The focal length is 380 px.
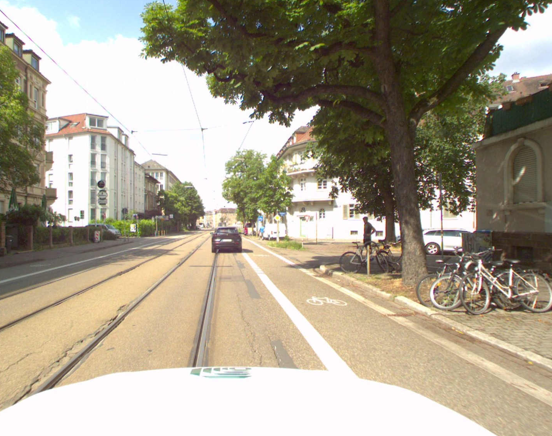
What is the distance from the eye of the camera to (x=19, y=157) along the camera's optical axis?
15456 mm

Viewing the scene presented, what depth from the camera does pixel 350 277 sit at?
1131 cm

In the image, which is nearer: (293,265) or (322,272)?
(322,272)

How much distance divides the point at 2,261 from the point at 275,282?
12.5m

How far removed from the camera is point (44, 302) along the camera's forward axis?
695 centimetres

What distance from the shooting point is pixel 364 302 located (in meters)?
8.19

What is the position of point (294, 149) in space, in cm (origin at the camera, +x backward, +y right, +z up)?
(-4692, 187, 825)

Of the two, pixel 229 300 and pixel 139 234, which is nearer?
pixel 229 300

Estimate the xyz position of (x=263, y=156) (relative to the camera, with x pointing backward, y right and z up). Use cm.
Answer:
(-5552, -213, 887)

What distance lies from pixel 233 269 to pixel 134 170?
6381cm

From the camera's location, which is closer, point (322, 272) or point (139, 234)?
point (322, 272)

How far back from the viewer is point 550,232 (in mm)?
11300

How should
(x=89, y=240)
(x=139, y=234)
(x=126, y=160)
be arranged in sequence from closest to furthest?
(x=89, y=240)
(x=139, y=234)
(x=126, y=160)

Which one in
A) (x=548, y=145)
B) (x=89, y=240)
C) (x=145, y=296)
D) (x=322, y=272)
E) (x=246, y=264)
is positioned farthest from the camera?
(x=89, y=240)

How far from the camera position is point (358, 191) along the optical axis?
24416mm

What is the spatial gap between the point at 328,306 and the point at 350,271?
529 centimetres

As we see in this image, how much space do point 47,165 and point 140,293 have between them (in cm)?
3282

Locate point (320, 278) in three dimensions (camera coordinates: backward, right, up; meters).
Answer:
(-11.79, 1.25, -1.84)

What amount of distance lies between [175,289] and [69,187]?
2069 inches

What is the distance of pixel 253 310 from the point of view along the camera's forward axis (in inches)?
272

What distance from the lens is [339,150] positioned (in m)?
14.3

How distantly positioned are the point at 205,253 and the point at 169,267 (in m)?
7.53

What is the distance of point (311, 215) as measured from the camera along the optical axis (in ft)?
139
